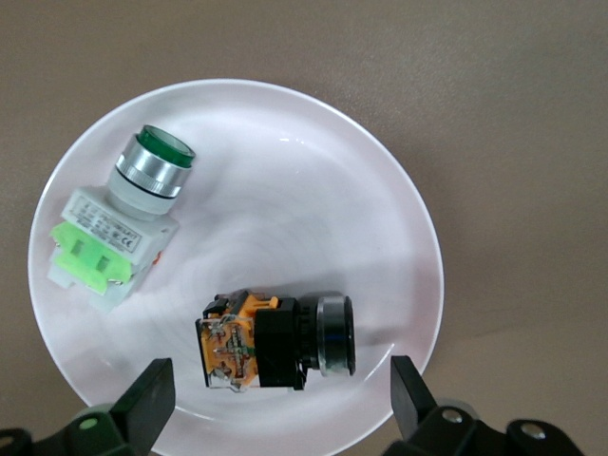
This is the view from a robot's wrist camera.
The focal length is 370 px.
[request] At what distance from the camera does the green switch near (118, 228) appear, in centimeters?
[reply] 14.6
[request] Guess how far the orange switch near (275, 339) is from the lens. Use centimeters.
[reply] 15.5
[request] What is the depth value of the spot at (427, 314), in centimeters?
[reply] 16.7
